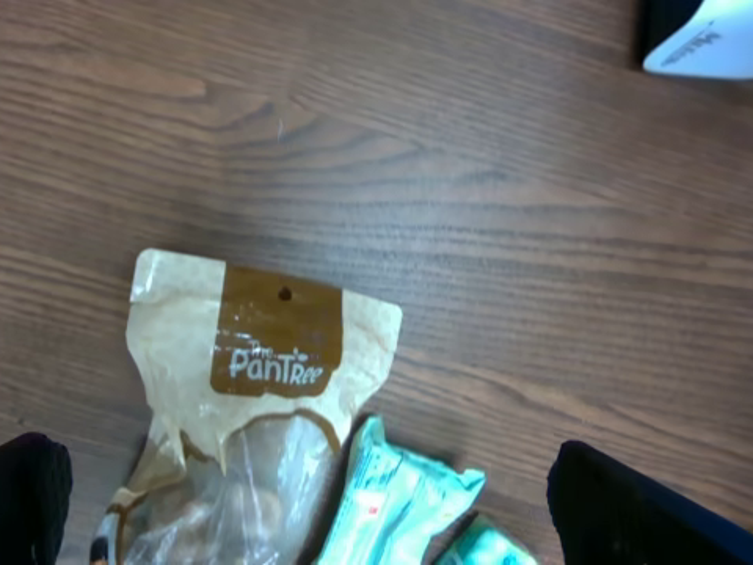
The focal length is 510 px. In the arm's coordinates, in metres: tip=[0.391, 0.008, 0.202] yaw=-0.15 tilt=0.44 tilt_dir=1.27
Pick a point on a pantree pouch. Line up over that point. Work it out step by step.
Pantree pouch: pixel (262, 347)
Spot straight below the gripper: (278, 345)
Gap right in the image ≈ -0.008 m
Gap up in the image ≈ 0.000 m
Image right, in the arm's axes = (cos(yaw), sin(yaw)) = (cos(-0.15), sin(-0.15)) = (0.989, -0.149)
Image up, in the arm's axes = (-sin(yaw), cos(yaw)) = (0.149, 0.989)
Move = gap right × image right + gap up × image up = -0.008 × (0.989, -0.149) + 0.000 × (0.149, 0.989) = (-0.008, 0.001) m
Goal = tip + move = (0.391, 0.008) + (-0.008, 0.001) = (0.383, 0.009) m
Length of the move = √((-0.008)² + 0.001²) = 0.008 m
Already lined up (within 0.02 m)? 0.008 < 0.02, so yes
